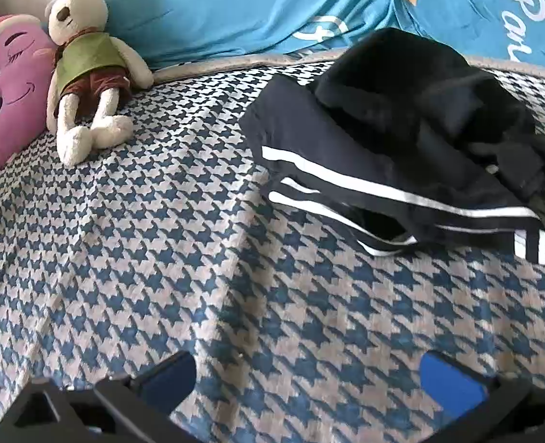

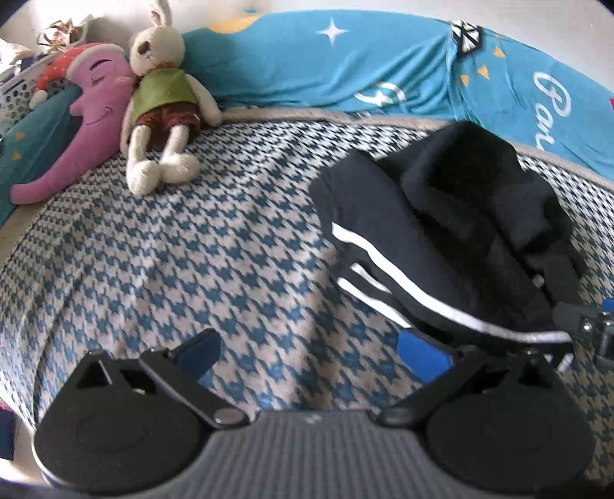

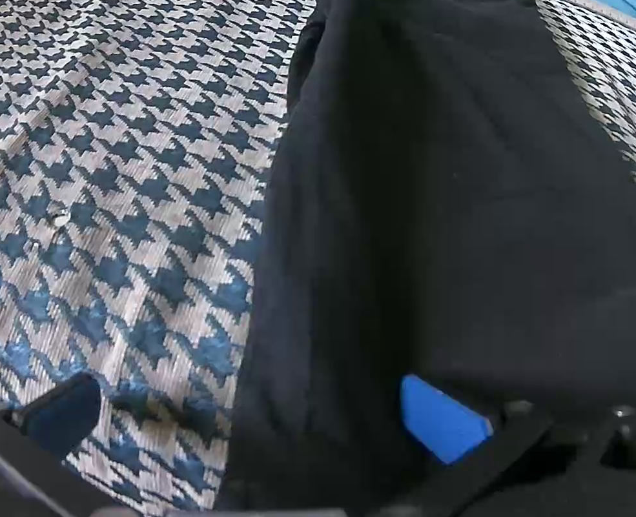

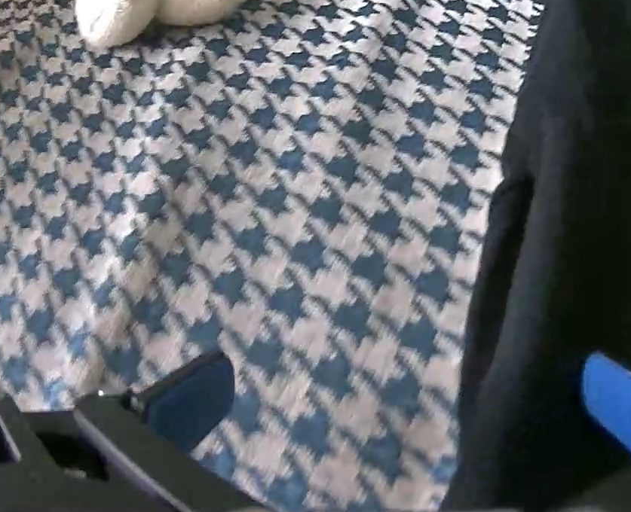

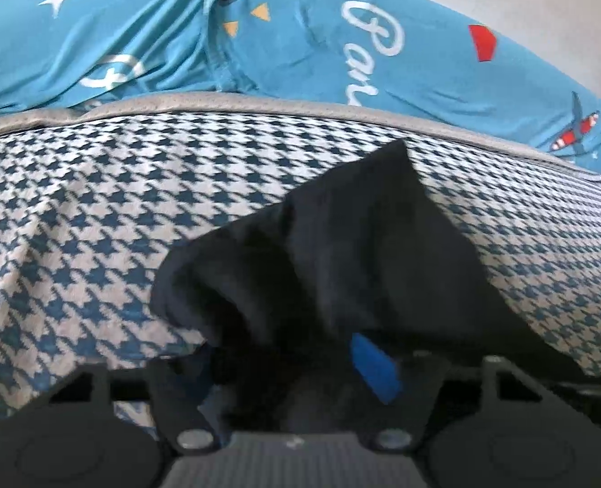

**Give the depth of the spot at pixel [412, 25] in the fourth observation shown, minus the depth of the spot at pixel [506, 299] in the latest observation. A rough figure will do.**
6 cm

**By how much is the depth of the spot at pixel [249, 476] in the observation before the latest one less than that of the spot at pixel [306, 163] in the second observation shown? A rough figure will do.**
15 cm

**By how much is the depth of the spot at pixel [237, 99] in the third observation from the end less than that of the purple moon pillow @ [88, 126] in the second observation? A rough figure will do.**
9 cm

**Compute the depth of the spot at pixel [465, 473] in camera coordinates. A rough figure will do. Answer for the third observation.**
7 cm

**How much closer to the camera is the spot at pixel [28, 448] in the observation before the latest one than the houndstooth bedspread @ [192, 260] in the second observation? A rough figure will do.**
17 cm

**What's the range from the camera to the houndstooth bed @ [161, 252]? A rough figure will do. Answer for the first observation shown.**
26 cm

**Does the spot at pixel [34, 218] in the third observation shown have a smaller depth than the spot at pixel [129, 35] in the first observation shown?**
Yes

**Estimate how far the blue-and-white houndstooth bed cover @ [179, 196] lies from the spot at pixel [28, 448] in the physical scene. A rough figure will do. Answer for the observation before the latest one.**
17 cm

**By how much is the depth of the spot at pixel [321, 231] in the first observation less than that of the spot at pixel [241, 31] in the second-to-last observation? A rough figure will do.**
6 cm

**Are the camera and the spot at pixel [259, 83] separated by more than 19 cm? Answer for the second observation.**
Yes

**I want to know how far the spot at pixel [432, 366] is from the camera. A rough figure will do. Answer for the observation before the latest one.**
18 cm

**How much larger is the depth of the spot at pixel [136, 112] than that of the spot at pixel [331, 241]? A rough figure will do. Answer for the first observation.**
21 cm

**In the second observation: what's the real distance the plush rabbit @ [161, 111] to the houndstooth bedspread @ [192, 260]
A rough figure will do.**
25 cm

